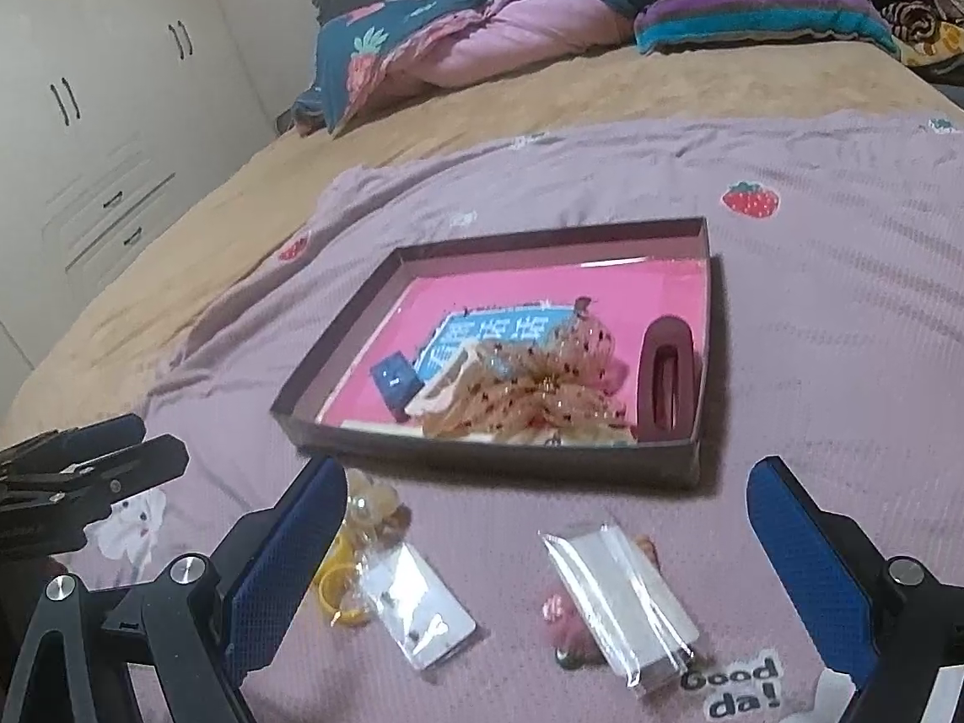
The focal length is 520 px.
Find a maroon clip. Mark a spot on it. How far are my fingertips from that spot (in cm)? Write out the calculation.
Where the fingertips would meet: at (551, 463), depth ≈ 12.9 cm
Maroon clip: at (665, 389), depth ≈ 29.9 cm
Forward = object depth - fingertip depth = 29.9 - 12.9 = 17.0 cm
Right of the fingertips ≈ 6.9 cm
Down from the fingertips ≈ 0.4 cm
Straight-line distance = √(forward² + right² + down²) = √(17.0² + 6.9² + 0.4²) = 18.4 cm
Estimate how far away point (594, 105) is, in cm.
85.4
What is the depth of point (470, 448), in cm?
28.2
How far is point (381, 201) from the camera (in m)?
0.689
